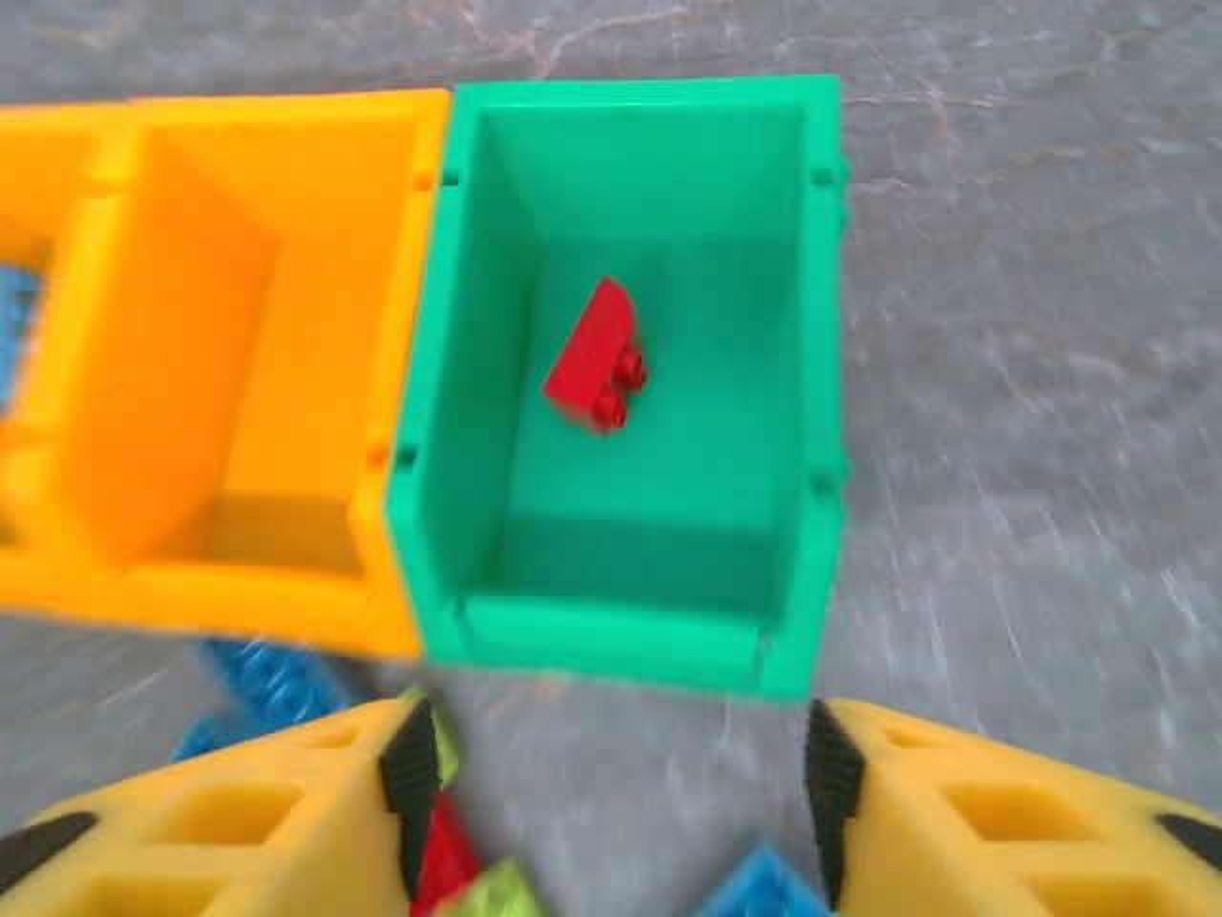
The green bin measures 12.0 centimetres across.
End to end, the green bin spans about 18.2 centimetres.
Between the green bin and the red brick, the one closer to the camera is the green bin.
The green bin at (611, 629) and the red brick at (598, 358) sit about 9.1 centimetres from each other.
